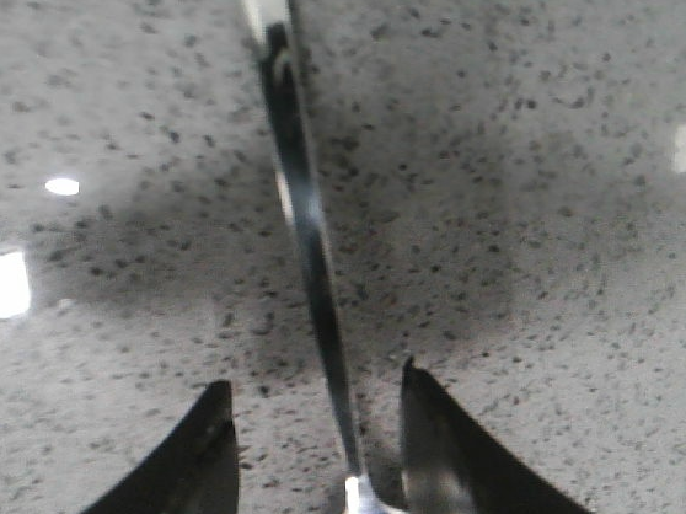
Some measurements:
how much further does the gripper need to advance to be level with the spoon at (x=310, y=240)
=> 3.0 cm
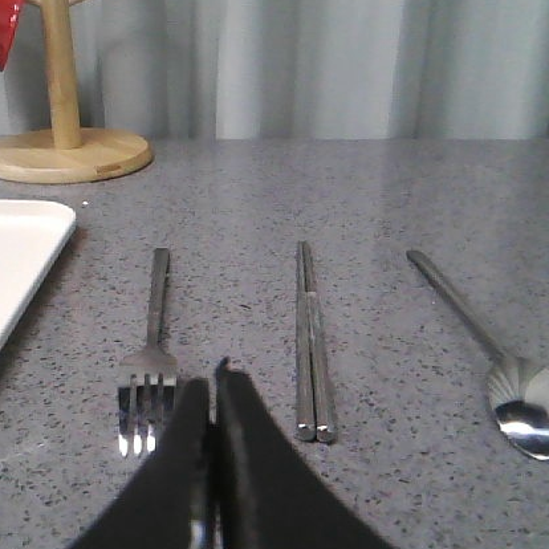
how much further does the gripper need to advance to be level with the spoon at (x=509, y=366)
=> 15.1 cm
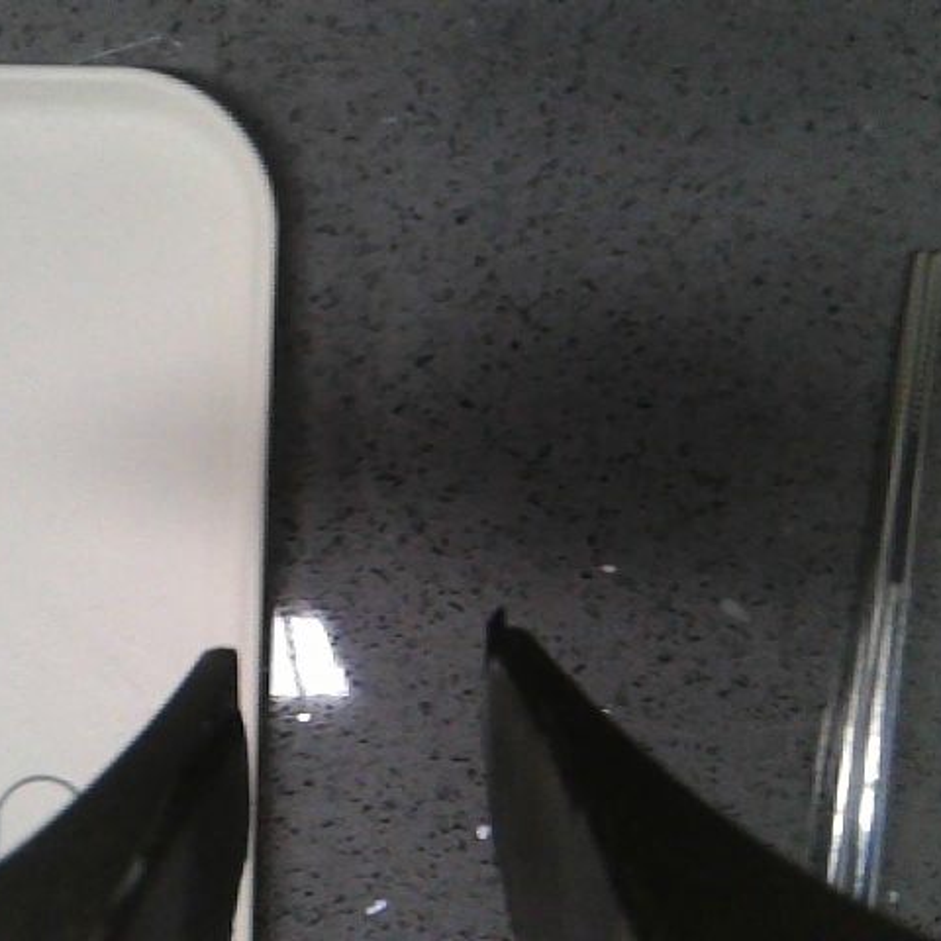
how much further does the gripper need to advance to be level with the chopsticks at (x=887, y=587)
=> 10.2 cm
